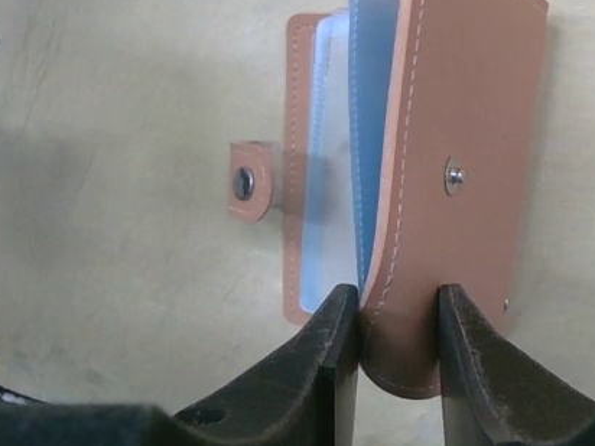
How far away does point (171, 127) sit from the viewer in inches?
9.27

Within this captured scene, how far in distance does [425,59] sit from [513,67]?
3.8 centimetres

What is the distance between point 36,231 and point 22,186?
0.71 inches

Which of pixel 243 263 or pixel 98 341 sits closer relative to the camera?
pixel 243 263

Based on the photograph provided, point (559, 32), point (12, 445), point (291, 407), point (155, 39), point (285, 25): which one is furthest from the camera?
point (155, 39)

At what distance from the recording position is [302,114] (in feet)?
0.63

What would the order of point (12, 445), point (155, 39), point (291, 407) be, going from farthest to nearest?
point (155, 39), point (291, 407), point (12, 445)

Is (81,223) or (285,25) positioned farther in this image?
(81,223)

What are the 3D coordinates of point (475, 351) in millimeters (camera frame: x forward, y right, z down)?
(97, 29, 21)

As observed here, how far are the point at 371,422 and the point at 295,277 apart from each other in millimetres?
59

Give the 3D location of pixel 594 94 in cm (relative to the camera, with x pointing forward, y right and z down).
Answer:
(17.7, 8.9, -3.9)

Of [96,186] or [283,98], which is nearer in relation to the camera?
[283,98]

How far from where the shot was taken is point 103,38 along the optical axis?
24.2cm

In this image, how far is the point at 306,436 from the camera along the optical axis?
7.4 cm

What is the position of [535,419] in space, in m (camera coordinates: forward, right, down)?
(0.068, 0.027, 0.022)

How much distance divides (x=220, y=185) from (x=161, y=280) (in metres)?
0.04

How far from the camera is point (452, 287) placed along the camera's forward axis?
13.4cm

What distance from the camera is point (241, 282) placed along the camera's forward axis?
0.23 m

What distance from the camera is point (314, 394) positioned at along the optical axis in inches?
3.33

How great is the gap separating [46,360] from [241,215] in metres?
0.13

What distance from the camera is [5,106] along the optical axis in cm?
26.3

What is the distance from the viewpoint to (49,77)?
0.25 meters

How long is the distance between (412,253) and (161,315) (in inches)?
5.63
